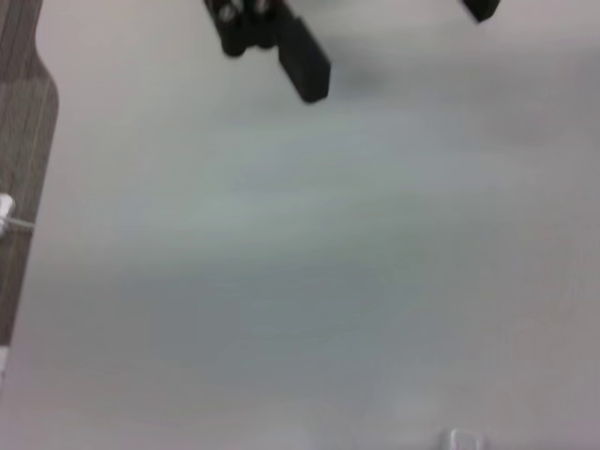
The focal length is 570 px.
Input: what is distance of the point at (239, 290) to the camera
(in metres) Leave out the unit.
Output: 0.238
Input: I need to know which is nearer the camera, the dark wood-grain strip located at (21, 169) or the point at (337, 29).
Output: point at (337, 29)
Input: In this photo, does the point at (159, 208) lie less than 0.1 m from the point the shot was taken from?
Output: No
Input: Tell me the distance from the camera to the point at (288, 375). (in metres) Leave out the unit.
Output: 0.219
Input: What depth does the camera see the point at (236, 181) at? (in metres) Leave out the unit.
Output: 0.263
